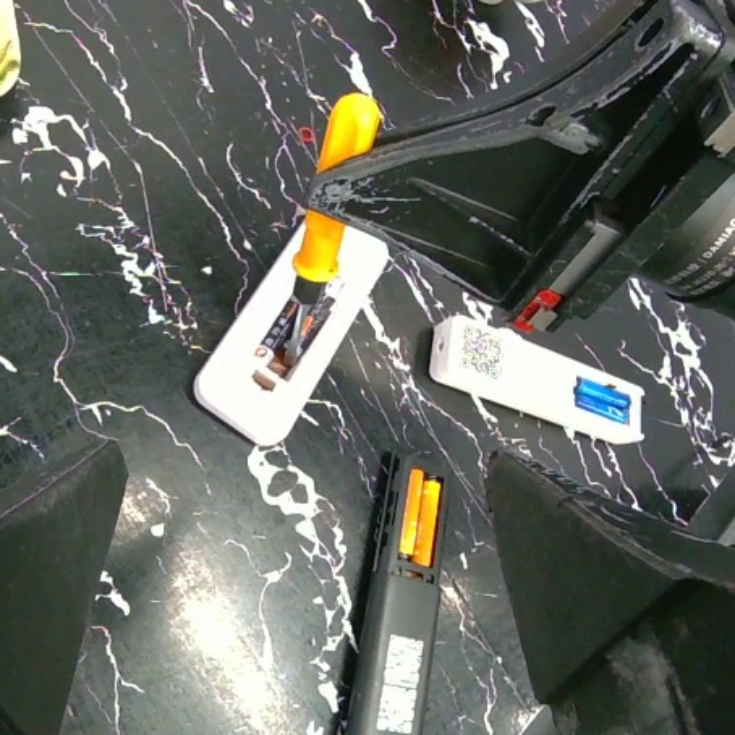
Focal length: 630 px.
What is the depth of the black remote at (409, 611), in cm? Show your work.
Real span ≈ 3.7 cm
Endpoints: (365, 605), (438, 615)
Span in the image = √((438 − 365)² + (615 − 605)²) = 74 px
Distance = focal length × real span / span in the image = 630 × 3.7 / 74 = 31.5 cm
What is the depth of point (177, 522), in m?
0.278
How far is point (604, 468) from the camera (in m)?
0.394
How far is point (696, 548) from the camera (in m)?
0.088
